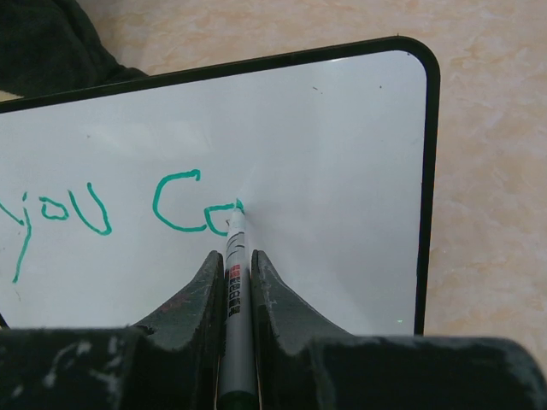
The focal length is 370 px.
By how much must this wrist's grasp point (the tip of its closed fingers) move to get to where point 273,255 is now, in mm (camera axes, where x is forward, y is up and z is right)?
(68, -8, 13)

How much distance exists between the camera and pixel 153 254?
222 millimetres

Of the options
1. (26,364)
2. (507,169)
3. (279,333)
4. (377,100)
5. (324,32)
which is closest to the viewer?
(26,364)

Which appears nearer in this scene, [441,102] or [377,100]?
[377,100]

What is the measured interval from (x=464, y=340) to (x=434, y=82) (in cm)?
15.9

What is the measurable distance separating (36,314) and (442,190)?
1.146ft

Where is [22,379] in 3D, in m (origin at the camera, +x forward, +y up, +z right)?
(0.029, -0.015, -0.021)

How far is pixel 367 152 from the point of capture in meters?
0.18

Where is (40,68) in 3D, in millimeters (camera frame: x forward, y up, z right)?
(361, 140, -238)

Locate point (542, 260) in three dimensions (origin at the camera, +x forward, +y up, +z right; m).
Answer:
(0.312, -0.045, 0.218)

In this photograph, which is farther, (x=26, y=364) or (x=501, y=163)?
(x=501, y=163)

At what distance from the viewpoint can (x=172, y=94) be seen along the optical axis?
0.578 ft

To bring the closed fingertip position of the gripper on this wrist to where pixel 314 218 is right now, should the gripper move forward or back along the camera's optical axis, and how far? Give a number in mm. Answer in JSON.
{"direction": "forward", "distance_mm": 55}

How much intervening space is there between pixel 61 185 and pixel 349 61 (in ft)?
0.55

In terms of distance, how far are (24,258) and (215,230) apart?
133mm

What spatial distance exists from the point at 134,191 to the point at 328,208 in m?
0.11

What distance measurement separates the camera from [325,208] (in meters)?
0.20

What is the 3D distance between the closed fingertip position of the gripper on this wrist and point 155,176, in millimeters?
80

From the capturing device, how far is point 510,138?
363 millimetres

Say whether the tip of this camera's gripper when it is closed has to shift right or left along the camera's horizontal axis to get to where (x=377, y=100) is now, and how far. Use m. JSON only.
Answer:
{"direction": "right", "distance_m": 0.061}

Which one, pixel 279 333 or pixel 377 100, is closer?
pixel 279 333

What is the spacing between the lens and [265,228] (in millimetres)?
208

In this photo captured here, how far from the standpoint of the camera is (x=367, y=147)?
184 mm

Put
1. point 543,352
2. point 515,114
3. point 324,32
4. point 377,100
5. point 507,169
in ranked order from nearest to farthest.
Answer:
point 377,100
point 543,352
point 507,169
point 515,114
point 324,32

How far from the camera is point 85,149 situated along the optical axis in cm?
19.2

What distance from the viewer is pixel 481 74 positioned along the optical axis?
39.8 cm

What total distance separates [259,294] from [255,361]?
0.059 ft
